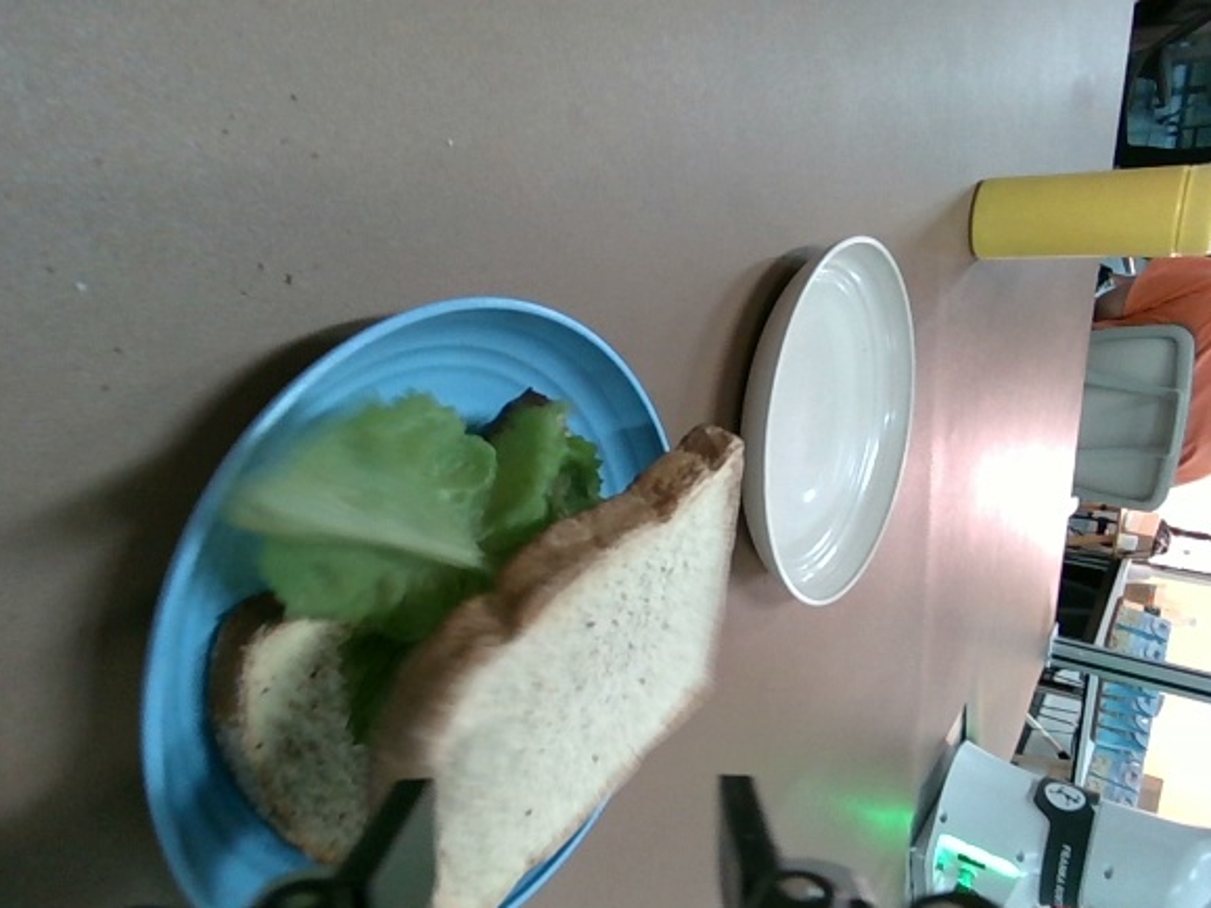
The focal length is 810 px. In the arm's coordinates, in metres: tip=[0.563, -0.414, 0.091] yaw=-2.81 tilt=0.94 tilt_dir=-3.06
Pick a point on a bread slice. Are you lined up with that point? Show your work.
Bread slice: at (542, 691)
Going straight down, the gripper lands at: (452, 754)
Offset right in the image ≈ 0.028 m
Offset up in the image ≈ 0.005 m
Image right, in the arm's axes = (cos(yaw), sin(yaw)) = (cos(-2.81), sin(-2.81)) = (-0.946, -0.326)
Image up, in the arm's axes = (-sin(yaw), cos(yaw)) = (0.326, -0.946)
Move = offset right × image right + offset up × image up = 0.028 × (-0.946, -0.326) + 0.005 × (0.326, -0.946) = (-0.025, -0.014) m
Target = tip + move = (0.563, -0.414) + (-0.025, -0.014) = (0.538, -0.428) m
Length of the move = √((-0.025)² + (-0.014)²) = 0.029 m
Lined up (within 0.02 m)? 0.029 ≥ 0.02, so no
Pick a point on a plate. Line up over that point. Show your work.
Plate: at (825, 429)
Going straight down, the gripper lands at: (452, 754)
Offset right in the image ≈ 0.341 m
Offset up in the image ≈ 0.013 m
Image right, in the arm's axes = (cos(yaw), sin(yaw)) = (cos(-2.81), sin(-2.81)) = (-0.946, -0.326)
Image up, in the arm's axes = (-sin(yaw), cos(yaw)) = (0.326, -0.946)
Move = offset right × image right + offset up × image up = 0.341 × (-0.946, -0.326) + 0.013 × (0.326, -0.946) = (-0.318, -0.123) m
Target = tip + move = (0.563, -0.414) + (-0.318, -0.123) = (0.245, -0.537) m
Length of the move = √((-0.318)² + (-0.123)²) = 0.341 m
Lined up before the move (within 0.02 m)? 0.341 ≥ 0.02, so no
